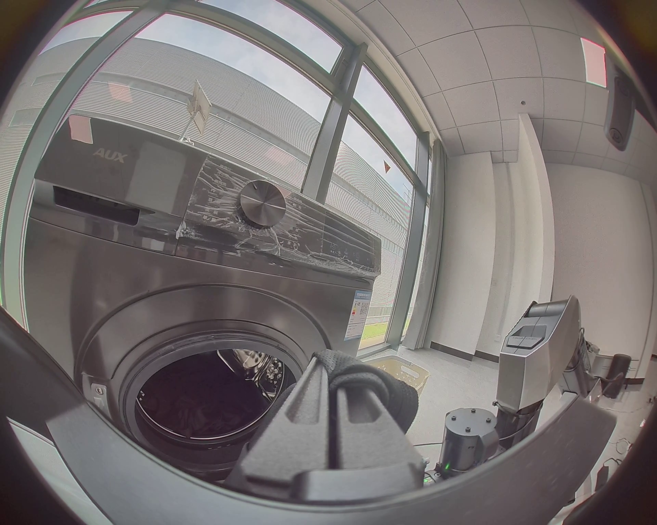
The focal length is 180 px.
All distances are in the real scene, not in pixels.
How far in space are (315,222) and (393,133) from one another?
1989 millimetres

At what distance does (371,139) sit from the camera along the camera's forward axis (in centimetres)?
137.2

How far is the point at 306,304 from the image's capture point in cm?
27.6

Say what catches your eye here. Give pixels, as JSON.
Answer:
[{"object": "cloth", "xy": [380, 383]}]

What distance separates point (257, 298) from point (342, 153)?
1213mm

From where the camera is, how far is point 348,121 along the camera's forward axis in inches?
45.35

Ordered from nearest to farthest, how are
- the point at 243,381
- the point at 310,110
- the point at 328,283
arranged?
1. the point at 328,283
2. the point at 243,381
3. the point at 310,110

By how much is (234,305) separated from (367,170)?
144.9cm

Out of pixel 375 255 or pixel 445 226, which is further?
pixel 445 226

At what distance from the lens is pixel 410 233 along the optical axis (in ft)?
6.499

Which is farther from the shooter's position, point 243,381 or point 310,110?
point 310,110

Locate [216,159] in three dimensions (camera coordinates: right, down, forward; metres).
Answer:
(-0.130, -0.120, 0.169)

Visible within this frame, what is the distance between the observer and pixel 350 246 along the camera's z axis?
32.4 centimetres

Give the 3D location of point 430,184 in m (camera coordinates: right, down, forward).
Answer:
(1.377, -1.042, 2.059)

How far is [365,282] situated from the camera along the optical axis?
37.5 cm

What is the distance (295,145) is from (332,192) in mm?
370

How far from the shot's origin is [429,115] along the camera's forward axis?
1.620 m

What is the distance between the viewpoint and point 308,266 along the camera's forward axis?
0.263 meters
